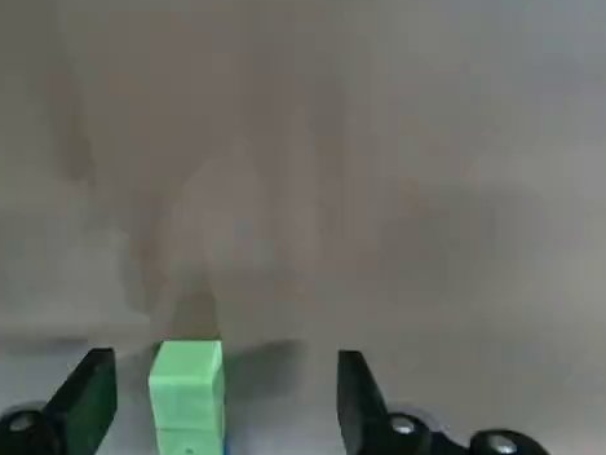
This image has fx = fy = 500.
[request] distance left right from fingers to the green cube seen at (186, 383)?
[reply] 11 millimetres to the left, roughly.
